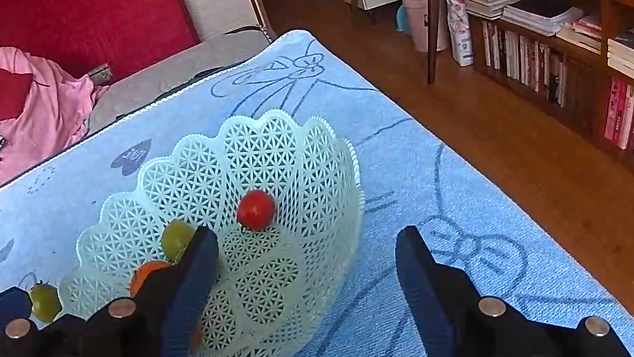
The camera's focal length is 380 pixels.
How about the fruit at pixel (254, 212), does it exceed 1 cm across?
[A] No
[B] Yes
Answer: B
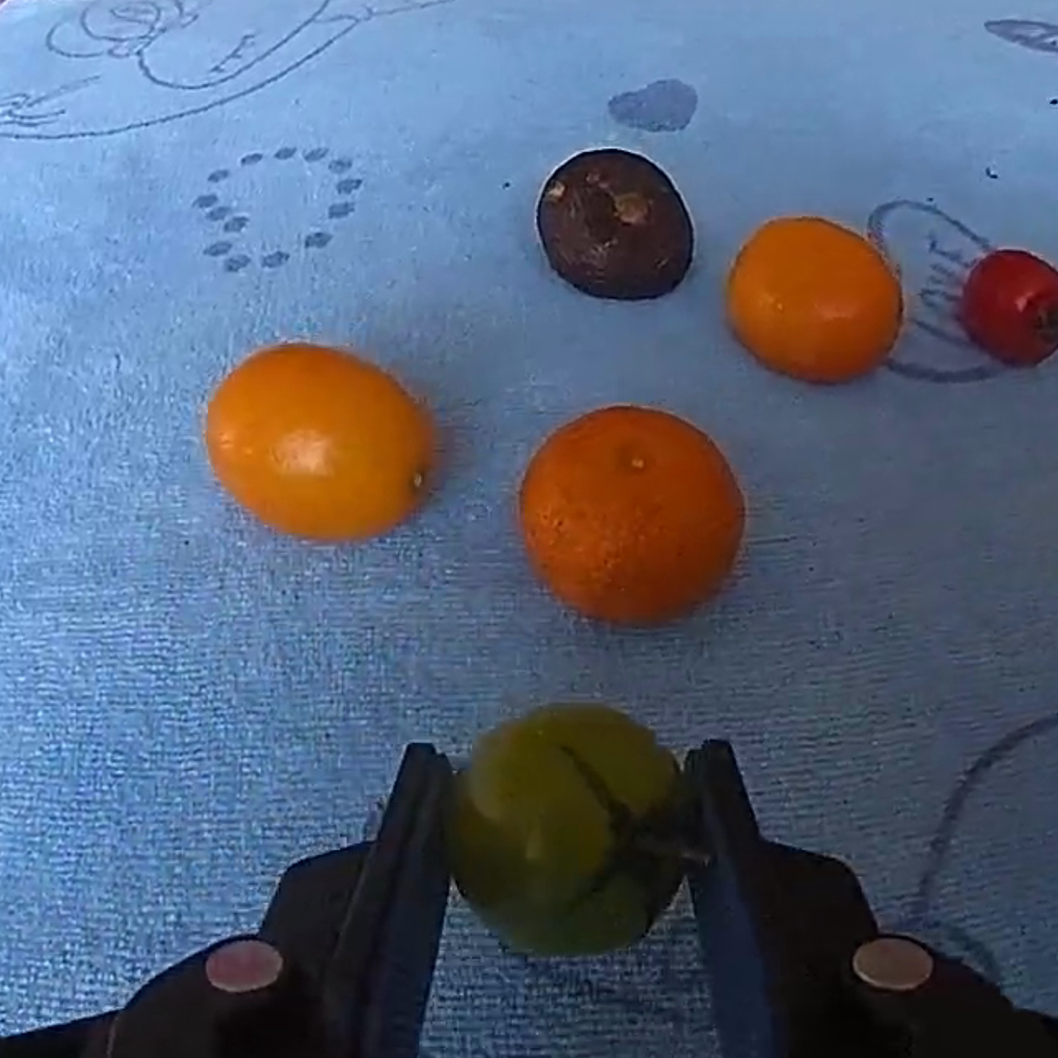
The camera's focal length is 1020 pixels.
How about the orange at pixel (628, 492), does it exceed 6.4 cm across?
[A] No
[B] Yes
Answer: A
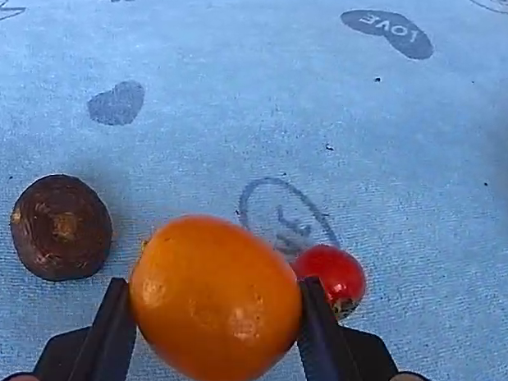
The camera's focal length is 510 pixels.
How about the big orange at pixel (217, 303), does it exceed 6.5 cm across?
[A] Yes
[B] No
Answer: B
